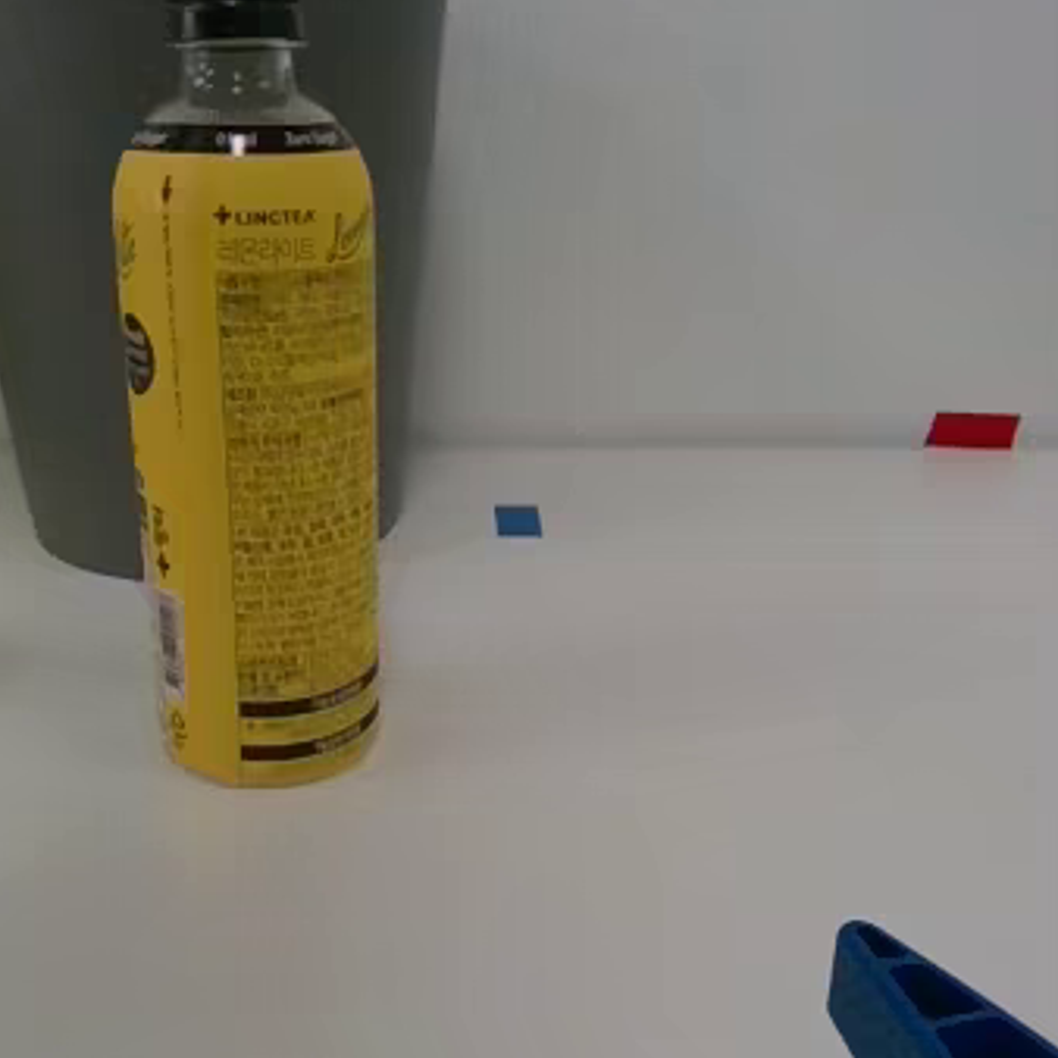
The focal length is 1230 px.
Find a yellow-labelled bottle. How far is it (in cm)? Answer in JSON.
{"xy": [245, 242], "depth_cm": 27.1}
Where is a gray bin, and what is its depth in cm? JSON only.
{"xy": [39, 54], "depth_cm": 38.2}
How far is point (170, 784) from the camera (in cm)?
34.1
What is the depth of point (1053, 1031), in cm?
25.4
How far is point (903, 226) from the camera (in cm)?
57.0
